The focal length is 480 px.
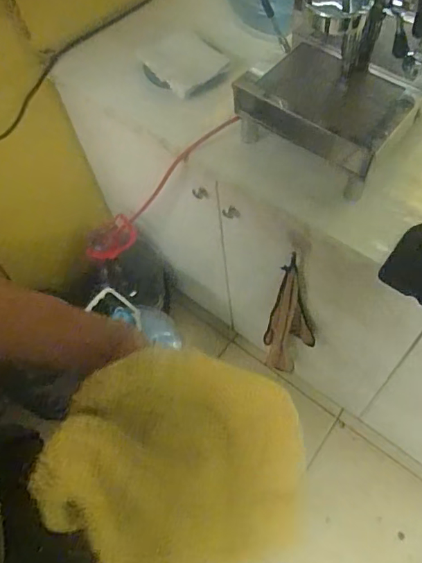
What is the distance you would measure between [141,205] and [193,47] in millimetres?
408

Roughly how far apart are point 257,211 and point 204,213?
166mm

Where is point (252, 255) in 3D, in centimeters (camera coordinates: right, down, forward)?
(9.7, -6.3, 109.0)

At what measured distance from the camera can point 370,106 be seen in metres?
0.74

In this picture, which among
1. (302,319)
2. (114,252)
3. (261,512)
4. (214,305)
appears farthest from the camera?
(214,305)

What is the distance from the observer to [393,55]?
0.71 m

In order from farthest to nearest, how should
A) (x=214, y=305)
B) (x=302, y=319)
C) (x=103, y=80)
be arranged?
(x=214, y=305)
(x=302, y=319)
(x=103, y=80)

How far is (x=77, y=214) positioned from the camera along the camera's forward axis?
4.350ft

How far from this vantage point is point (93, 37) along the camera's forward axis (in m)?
1.02

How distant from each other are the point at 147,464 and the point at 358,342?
66.3cm

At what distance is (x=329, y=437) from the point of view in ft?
4.81

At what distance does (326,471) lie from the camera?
1.45 meters

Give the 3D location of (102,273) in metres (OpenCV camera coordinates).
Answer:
(-0.290, -0.029, 1.351)

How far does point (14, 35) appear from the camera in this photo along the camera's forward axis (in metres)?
0.91

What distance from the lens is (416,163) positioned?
1011mm

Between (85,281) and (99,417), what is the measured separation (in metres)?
0.93

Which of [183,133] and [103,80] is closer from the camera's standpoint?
[183,133]

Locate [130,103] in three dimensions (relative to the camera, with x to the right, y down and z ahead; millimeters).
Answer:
(-160, -359, 946)

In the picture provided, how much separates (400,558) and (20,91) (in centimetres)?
147.7

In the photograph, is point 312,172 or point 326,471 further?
point 326,471

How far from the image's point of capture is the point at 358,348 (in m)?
1.02

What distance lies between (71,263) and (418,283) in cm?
95.3

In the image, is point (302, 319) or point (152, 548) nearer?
point (152, 548)
